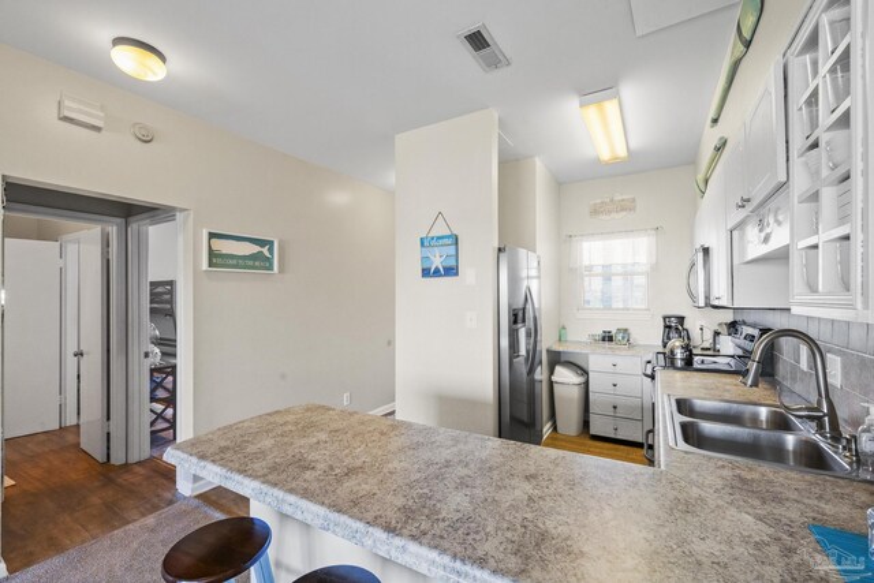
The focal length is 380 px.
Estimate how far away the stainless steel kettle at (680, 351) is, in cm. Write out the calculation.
Endpoints: (678, 338), (678, 368)
Actual size ≈ 22.0 cm
Size in the image = 368 - 338 = 30 px
Depth = focal length * actual size / size in the image = 380 * 22.0 / 30 = 278.7 cm
